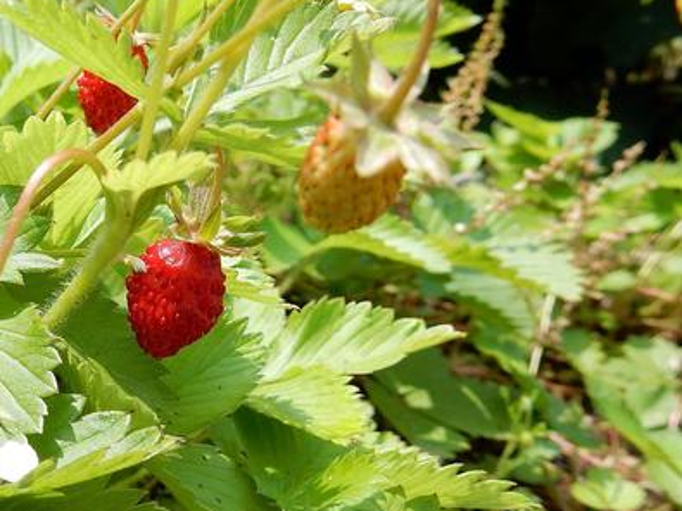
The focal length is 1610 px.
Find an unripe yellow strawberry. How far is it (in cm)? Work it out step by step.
Location: (342, 182)
Endpoints: (325, 121), (358, 227)
Span in pixels = sqrt((358 - 325)^2 + (227 - 121)^2) = 111 px
True span ≈ 1.2 cm
Distance from the camera = focal length * true span / span in pixels = 1610 * 1.2 / 111 = 17.4 cm
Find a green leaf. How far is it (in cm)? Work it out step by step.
Location: (351, 470)
Endpoints: (220, 442), (530, 501)
Span in pixels = sqrt((530 - 220)^2 + (501 - 442)^2) = 316 px
True span ≈ 4.6 cm
Distance from the camera = focal length * true span / span in pixels = 1610 * 4.6 / 316 = 23.4 cm
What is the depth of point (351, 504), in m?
0.229
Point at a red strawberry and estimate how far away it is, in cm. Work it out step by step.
Location: (175, 296)
Endpoints: (151, 356), (195, 242)
Span in pixels = sqrt((195 - 151)^2 + (356 - 242)^2) = 122 px
True span ≈ 1.6 cm
Distance from the camera = focal length * true span / span in pixels = 1610 * 1.6 / 122 = 21.1 cm
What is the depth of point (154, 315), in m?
0.204
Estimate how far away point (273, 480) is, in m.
0.236
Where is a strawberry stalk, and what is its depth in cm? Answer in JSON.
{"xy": [7, 251], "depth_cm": 18.2}
